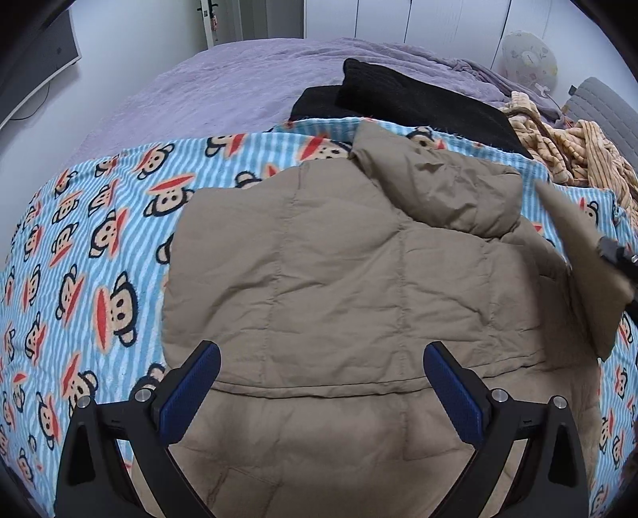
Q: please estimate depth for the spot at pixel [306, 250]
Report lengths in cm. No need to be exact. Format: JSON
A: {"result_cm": 19}
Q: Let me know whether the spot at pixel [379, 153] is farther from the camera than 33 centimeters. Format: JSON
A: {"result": false}
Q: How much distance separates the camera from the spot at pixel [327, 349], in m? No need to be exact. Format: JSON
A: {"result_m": 0.16}
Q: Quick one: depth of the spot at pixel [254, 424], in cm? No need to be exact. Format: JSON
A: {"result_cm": 14}
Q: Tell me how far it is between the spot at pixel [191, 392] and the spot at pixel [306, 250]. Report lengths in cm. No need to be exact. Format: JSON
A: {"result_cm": 13}
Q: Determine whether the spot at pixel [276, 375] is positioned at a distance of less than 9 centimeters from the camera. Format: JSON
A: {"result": false}
